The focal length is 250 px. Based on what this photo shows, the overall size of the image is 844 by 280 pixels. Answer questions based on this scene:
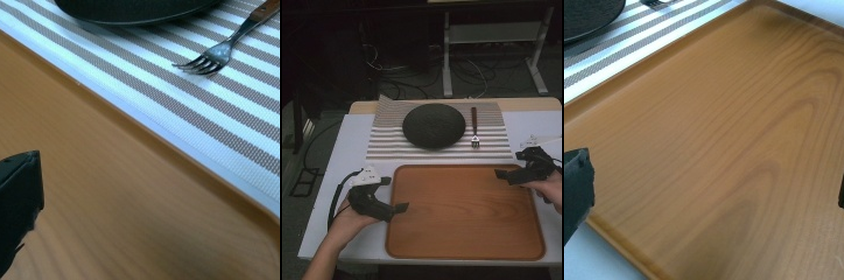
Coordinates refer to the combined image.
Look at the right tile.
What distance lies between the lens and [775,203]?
170mm

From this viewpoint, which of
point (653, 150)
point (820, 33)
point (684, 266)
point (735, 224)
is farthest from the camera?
point (820, 33)

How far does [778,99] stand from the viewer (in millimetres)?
241

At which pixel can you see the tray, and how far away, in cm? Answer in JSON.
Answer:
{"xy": [749, 145], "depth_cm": 19.9}

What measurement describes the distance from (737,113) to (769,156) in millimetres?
48

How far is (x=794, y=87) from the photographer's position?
258 mm

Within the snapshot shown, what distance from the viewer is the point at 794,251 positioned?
151 mm

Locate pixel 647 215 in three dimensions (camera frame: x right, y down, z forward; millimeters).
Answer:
(-34, 45, 150)

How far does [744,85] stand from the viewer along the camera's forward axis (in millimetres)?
246

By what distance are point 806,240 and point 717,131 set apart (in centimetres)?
9.8

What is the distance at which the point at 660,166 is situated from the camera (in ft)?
0.566

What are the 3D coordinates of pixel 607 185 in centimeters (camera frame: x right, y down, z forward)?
(-6.1, 2.9, 15.7)

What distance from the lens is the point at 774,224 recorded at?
6.30 inches

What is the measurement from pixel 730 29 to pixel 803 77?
108 millimetres

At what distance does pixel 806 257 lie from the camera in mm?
151

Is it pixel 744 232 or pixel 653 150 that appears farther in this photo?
pixel 653 150

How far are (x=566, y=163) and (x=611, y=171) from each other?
9.7 cm

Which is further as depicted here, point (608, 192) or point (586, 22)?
point (586, 22)
